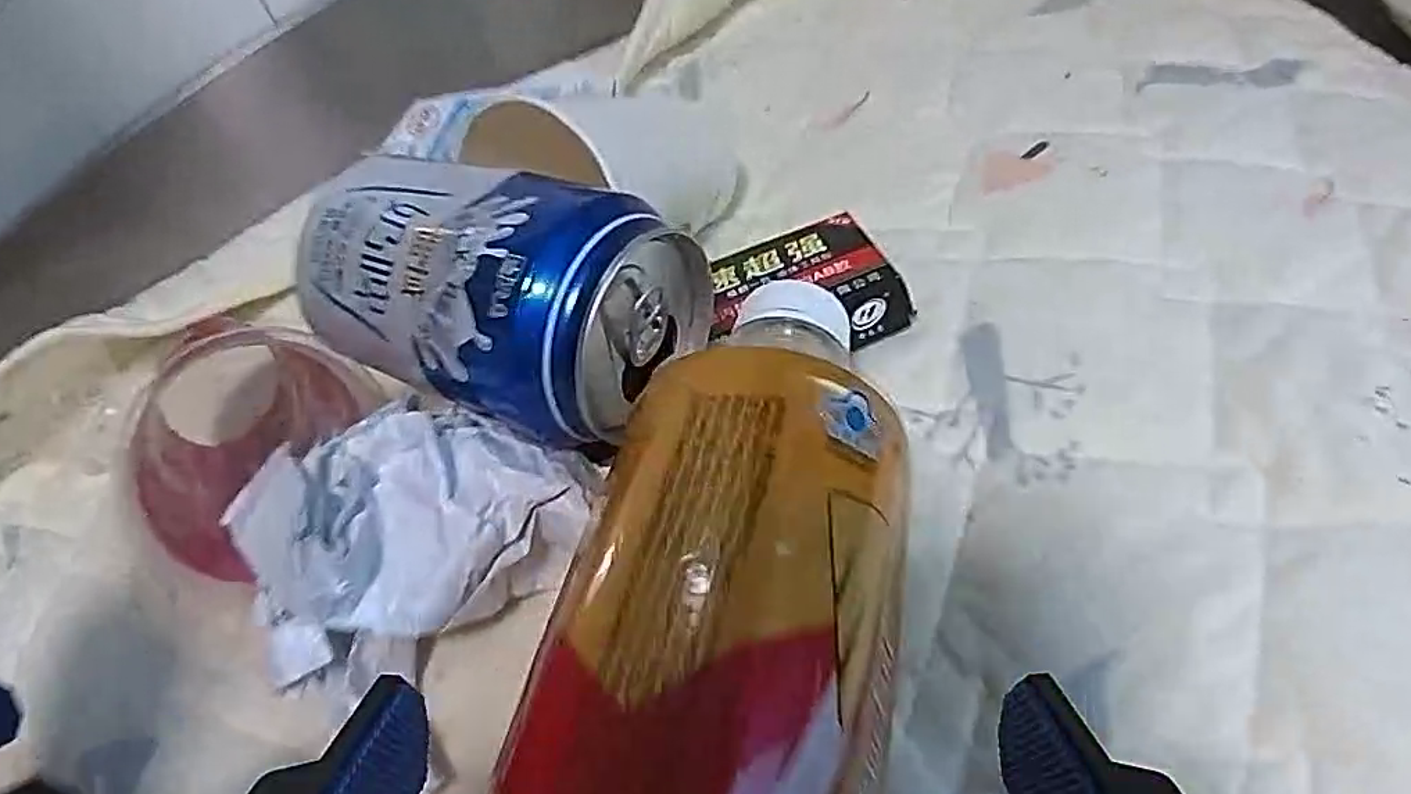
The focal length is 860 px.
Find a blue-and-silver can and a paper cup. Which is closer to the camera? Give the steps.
Blue-and-silver can: pixel (489, 294), depth ≈ 18.4 cm
Paper cup: pixel (600, 149), depth ≈ 23.2 cm
Comparison: 18.4 < 23.2
Answer: blue-and-silver can
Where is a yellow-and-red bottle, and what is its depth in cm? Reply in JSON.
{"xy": [711, 697], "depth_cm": 12.4}
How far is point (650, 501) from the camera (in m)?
0.152
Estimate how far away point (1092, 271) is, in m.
0.241
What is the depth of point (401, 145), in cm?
34.1
